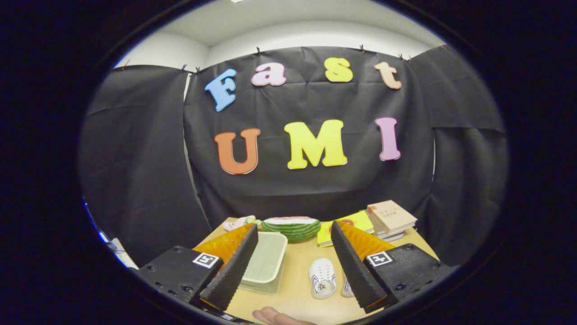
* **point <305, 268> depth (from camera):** 0.447 metres.
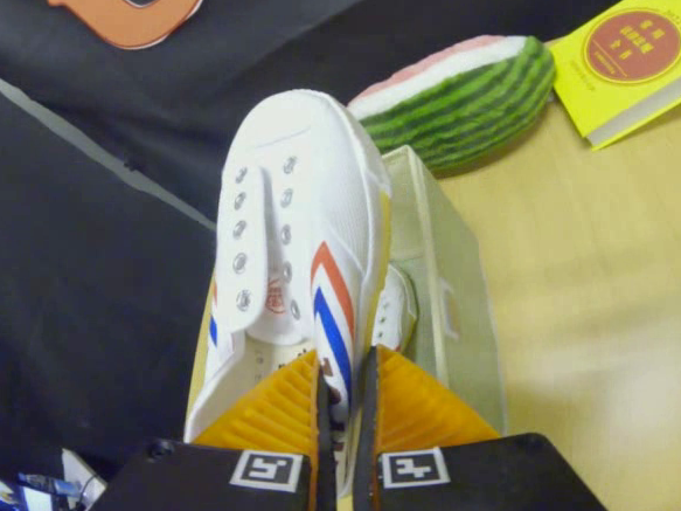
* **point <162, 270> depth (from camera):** 0.941 metres.
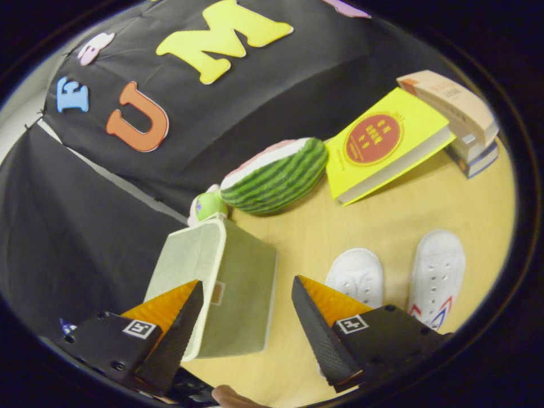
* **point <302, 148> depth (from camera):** 0.358 metres.
